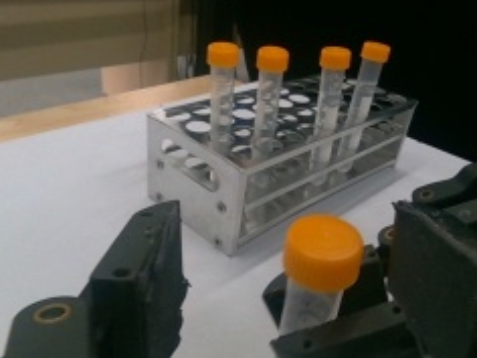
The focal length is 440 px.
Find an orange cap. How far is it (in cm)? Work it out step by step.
Location: (324, 247)
Edge pixels: (283, 252), (360, 252)
Span in the image = 360 - 283 = 77 px
Physical span ≈ 2.0 cm
Depth = focal length · physical span / span in the image = 440 · 2.0 / 77 = 11.4 cm
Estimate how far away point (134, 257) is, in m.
0.080
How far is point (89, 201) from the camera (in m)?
0.356
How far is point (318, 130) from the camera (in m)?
0.340
